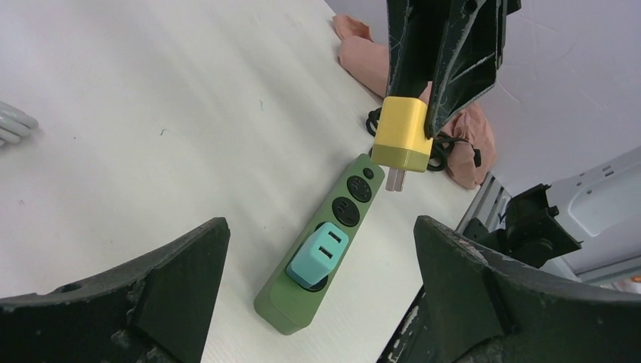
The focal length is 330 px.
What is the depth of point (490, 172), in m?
0.728
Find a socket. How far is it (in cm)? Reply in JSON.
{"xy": [286, 302], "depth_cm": 26.8}
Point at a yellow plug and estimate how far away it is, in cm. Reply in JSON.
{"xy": [401, 149], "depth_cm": 20.2}
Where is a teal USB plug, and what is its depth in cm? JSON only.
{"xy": [314, 261], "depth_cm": 25.0}
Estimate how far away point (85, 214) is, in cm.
24.5
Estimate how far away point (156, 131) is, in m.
0.316
